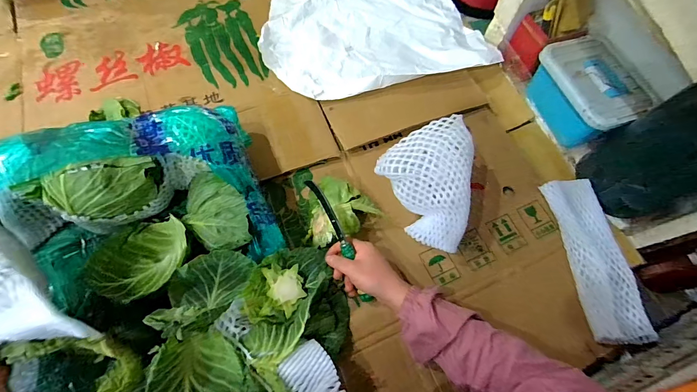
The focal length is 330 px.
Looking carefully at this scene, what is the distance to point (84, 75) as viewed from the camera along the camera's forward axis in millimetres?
682

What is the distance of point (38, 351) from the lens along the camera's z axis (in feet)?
1.27

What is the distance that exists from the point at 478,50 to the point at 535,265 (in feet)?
1.52

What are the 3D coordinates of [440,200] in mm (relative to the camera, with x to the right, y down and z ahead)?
(143, 7, 518)

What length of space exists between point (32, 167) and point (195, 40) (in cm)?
42.8

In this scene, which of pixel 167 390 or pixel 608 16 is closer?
pixel 167 390

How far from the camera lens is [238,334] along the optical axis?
1.480ft

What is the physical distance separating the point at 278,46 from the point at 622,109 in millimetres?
664

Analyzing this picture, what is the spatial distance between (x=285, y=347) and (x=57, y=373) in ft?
1.08

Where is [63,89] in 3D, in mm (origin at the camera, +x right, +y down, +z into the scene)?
(-569, -212, 664)

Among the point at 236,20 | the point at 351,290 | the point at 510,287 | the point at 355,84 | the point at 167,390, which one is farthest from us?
the point at 236,20

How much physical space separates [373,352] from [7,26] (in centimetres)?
101.3

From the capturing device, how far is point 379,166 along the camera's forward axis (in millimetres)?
536

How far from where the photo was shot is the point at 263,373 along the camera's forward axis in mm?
440

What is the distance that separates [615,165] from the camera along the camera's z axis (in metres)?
0.59

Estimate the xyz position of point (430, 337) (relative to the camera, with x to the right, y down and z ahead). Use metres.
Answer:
(0.106, 0.183, 0.429)

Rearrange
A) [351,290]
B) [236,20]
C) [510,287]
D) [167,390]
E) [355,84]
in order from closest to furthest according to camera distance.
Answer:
[167,390] < [351,290] < [510,287] < [355,84] < [236,20]

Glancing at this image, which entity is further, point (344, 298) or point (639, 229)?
point (639, 229)

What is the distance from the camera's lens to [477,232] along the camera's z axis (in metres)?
0.59

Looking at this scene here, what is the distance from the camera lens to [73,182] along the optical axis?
43.3 cm

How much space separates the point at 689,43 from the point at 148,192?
2.306 feet

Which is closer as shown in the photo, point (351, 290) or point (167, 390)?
point (167, 390)

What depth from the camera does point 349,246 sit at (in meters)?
0.51
